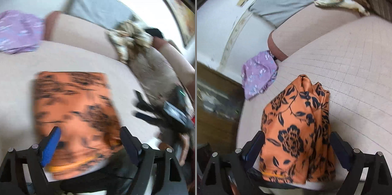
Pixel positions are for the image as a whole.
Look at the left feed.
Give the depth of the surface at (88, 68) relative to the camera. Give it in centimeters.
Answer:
48.7 centimeters or so.
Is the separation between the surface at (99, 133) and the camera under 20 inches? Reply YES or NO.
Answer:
YES
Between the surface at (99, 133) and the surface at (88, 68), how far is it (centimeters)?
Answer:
approx 37.4 centimeters
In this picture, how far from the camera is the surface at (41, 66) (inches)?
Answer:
12.5 inches, roughly.
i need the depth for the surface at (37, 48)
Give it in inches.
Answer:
Estimated at 14.5 inches.
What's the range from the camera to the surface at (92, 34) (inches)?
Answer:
About 22.7 inches from the camera.
